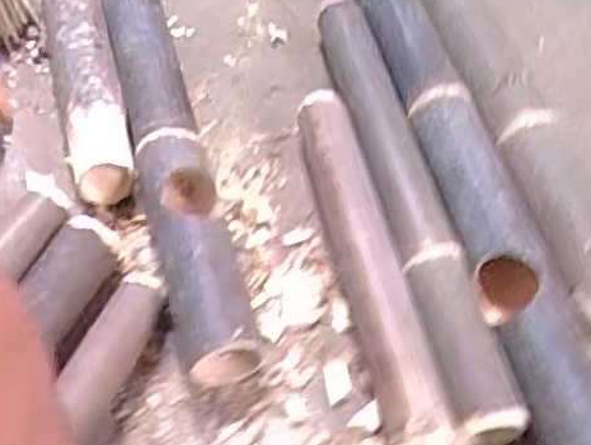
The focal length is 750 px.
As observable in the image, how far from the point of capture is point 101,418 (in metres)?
0.68

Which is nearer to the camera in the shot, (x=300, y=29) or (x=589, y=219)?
(x=589, y=219)

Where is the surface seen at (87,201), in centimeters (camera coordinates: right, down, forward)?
(-22.7, -2.3, 81.0)

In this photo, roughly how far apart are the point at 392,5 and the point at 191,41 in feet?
0.90

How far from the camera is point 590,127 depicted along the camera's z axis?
2.938 ft

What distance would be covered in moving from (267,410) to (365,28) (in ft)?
1.64

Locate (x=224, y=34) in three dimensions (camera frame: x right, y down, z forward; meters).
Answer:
(-0.096, -0.252, 0.998)

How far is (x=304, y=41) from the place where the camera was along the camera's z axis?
0.98m

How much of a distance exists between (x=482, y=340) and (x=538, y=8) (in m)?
0.57

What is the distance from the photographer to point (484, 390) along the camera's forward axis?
0.68 meters

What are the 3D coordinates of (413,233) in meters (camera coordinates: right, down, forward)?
(0.117, 0.011, 0.743)

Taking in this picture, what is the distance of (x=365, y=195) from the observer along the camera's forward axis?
0.75m

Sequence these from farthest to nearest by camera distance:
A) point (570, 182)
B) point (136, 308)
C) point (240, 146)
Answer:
point (240, 146)
point (570, 182)
point (136, 308)

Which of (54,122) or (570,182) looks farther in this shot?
(54,122)

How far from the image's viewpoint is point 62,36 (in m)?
0.87

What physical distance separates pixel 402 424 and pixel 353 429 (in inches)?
2.37

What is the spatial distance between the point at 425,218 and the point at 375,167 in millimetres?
81

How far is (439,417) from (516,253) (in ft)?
0.61

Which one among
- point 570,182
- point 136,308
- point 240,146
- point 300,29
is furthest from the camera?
point 300,29

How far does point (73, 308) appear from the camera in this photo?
0.71 m

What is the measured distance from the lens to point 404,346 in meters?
0.65

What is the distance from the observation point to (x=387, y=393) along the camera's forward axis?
0.65 meters
